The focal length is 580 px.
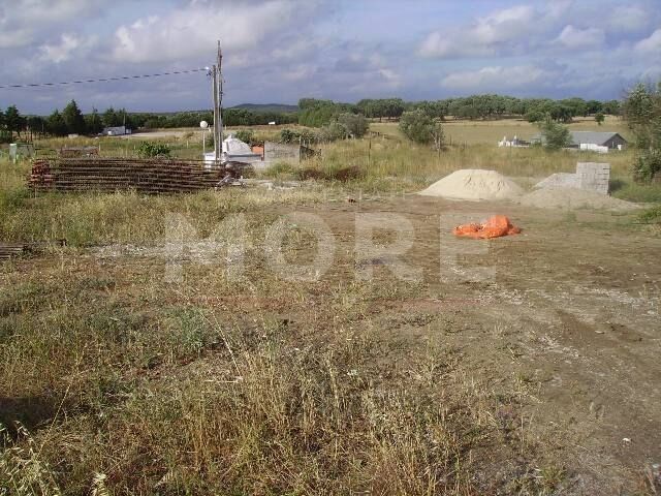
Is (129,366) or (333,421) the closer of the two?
(333,421)

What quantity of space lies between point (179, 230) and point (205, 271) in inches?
124

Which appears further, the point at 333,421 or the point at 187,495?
the point at 333,421

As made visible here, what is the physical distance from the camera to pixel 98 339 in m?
4.91

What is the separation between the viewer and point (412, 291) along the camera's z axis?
22.6 feet

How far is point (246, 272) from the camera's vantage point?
7.63 meters

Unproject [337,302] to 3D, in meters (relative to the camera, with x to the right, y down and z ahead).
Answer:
(0.07, 0.59, 6.32)

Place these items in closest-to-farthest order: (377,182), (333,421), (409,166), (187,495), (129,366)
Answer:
(187,495)
(333,421)
(129,366)
(377,182)
(409,166)

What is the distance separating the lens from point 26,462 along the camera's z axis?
2.56m

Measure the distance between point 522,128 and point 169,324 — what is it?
6009 centimetres

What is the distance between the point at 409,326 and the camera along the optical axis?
560cm

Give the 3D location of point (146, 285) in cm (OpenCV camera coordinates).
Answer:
(-219, 45, 688)

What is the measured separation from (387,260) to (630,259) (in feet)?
12.3

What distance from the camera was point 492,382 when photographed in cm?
434

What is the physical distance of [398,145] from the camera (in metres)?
32.5

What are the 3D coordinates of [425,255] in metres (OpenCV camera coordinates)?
(1.50, 0.12, 9.18)

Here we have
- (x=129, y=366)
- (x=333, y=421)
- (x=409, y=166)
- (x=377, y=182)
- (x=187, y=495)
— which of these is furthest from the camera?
(x=409, y=166)

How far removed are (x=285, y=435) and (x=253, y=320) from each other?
2.33m

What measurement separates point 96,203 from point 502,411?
10.7 metres

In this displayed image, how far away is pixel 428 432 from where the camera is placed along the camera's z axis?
3.55 meters

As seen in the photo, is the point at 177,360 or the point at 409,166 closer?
the point at 177,360

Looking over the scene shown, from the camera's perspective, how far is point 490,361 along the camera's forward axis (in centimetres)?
476

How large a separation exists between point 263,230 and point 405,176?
1231cm
